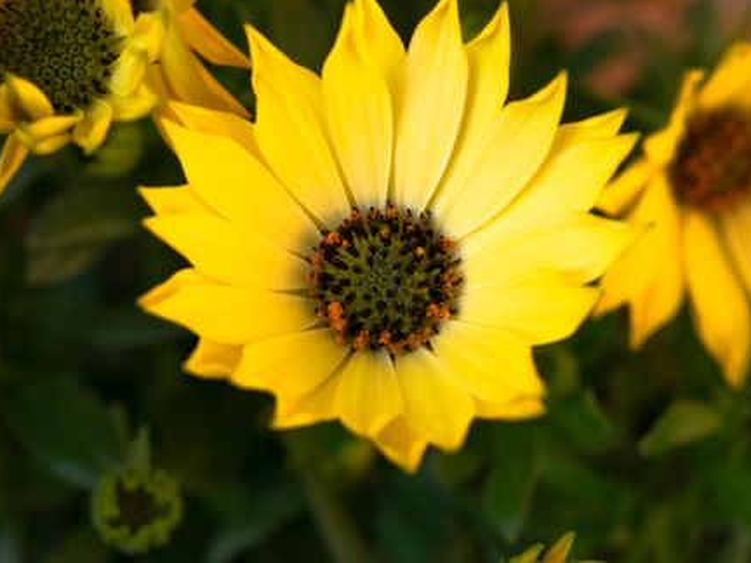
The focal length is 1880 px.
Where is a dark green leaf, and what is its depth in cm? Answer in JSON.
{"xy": [66, 430], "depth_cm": 25.9}
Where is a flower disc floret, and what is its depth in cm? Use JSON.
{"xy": [385, 278], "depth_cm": 24.0}
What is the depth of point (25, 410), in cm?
26.6
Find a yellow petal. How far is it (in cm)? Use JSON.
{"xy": [430, 105], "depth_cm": 21.9}
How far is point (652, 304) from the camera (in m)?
0.247
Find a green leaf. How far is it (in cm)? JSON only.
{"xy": [511, 478], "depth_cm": 24.7}
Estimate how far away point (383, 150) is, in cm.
22.5
